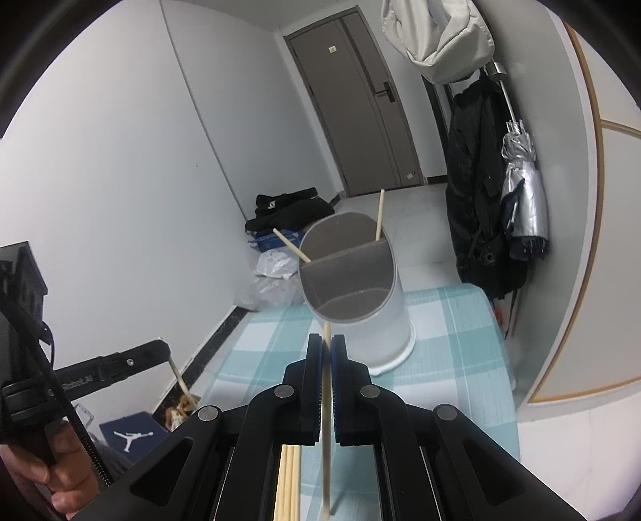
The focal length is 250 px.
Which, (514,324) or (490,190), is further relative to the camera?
(514,324)

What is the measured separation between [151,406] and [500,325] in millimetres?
1435

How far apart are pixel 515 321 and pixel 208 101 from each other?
1816 mm

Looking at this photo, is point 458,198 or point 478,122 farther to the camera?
point 458,198

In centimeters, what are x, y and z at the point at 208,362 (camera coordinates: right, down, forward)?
(-59.1, 41.3, 106.8)

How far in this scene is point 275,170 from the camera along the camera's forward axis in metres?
1.67

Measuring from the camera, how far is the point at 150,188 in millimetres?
849

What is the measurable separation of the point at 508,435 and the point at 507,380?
6.8cm

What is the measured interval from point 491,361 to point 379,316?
15.7 cm

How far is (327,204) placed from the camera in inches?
63.53

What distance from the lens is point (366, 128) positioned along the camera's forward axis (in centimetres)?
206.6

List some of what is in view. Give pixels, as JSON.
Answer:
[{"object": "single chopstick", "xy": [327, 421]}]

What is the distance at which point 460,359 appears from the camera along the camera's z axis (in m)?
0.26

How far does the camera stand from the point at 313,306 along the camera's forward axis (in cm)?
26.5

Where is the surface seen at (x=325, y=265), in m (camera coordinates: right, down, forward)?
(-0.003, -0.016, 0.285)

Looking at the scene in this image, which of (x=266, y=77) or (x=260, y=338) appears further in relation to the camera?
(x=266, y=77)

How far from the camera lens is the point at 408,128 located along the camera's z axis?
75.66 inches

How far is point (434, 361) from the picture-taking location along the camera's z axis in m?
0.27
